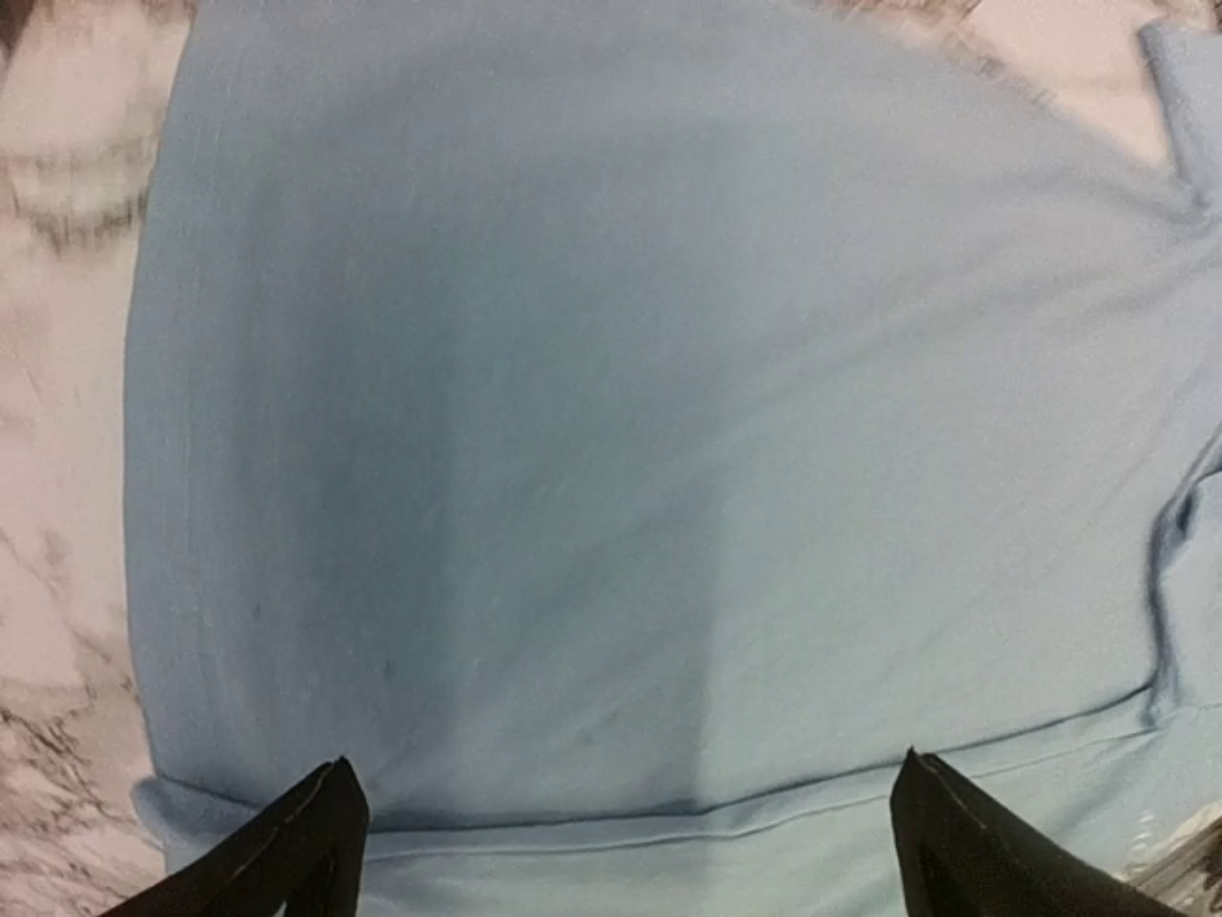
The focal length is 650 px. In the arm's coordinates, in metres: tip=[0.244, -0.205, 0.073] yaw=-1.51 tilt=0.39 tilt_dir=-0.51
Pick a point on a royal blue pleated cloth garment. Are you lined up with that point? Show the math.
Royal blue pleated cloth garment: at (676, 409)
Where the gripper would land: (570, 650)
Offset right in the picture ≈ 0.029 m
Offset up in the picture ≈ 0.060 m
Picture right, in the arm's axes = (cos(yaw), sin(yaw)) = (cos(-1.51), sin(-1.51)) = (0.061, -0.998)
Picture up, in the arm's axes = (-sin(yaw), cos(yaw)) = (0.998, 0.061)
Move = offset right * picture right + offset up * picture up = 0.029 * (0.061, -0.998) + 0.060 * (0.998, 0.061) = (0.062, -0.025) m
Target = tip + move = (0.244, -0.205) + (0.062, -0.025) = (0.306, -0.230) m
Length of the move = sqrt(0.062^2 + (-0.025)^2) = 0.067 m
Lined up (within 0.02 m)? 0.067 >= 0.02, so no
